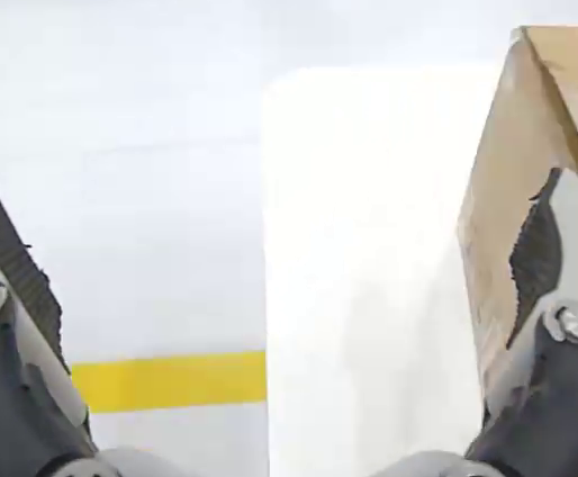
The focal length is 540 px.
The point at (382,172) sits 0.43 meters from the camera.
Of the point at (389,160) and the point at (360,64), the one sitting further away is the point at (360,64).
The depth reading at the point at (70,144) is 1.44 meters.
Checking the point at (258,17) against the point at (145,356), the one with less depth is the point at (145,356).
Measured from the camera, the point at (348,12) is 1.79 meters away.
